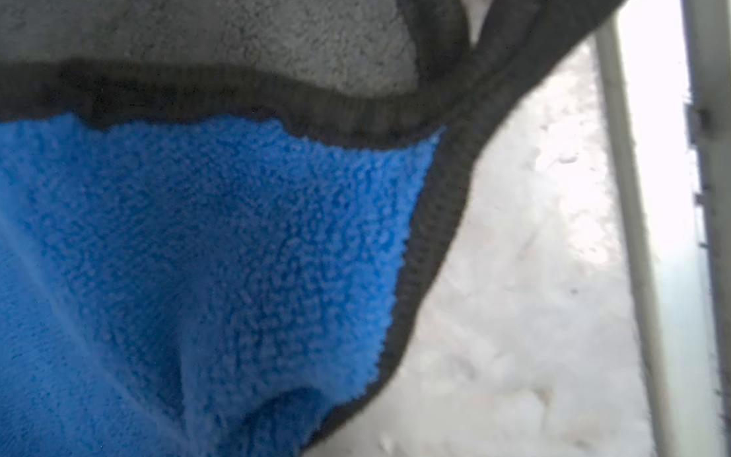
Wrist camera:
What's the range from the camera to the spot at 479,425? Report lengths in mm. Answer in a sentence. Measured from the camera, the spot at 479,425 is 128 mm away.
In terms of distance from the camera, does the spot at 362,437 exceed the spot at 675,22? Yes.
The spot at 625,76 or the spot at 591,398: which one is nearer the camera? Answer in a sentence. Comparing the spot at 625,76 and the spot at 591,398, the smaller distance from the camera belongs to the spot at 625,76.
Where along the depth axis is the spot at 516,4, counting from the camera? Report lengths in mm. Answer in a sentence. Measured from the camera, the spot at 516,4 is 90 mm away.
Distance of the spot at 630,149 from the lens? Report lengths in mm. Answer in a sentence. The spot at 630,149 has a depth from the camera of 105 mm.
